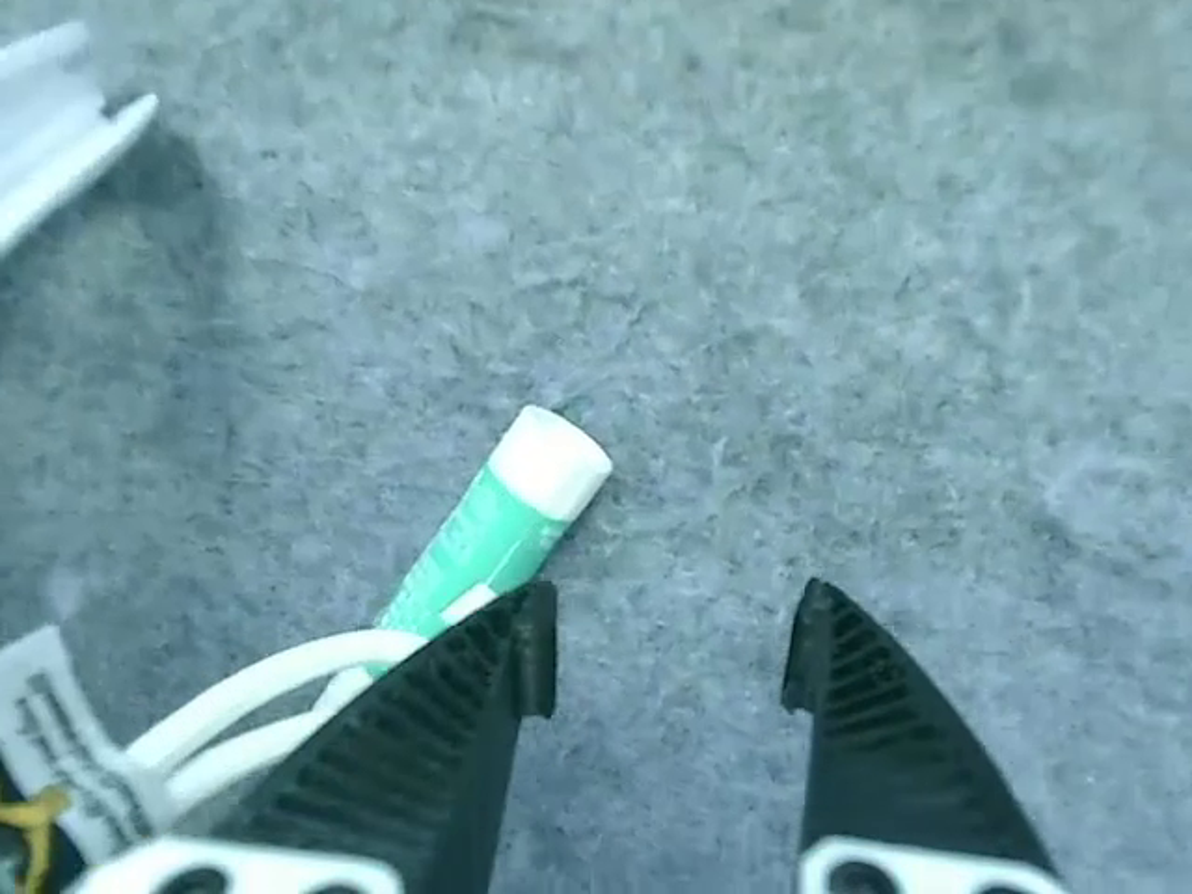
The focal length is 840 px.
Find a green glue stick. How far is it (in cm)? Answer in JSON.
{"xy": [544, 474], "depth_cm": 14.7}
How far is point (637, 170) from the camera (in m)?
0.15
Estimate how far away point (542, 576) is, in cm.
16.9
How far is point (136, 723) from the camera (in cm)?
19.1
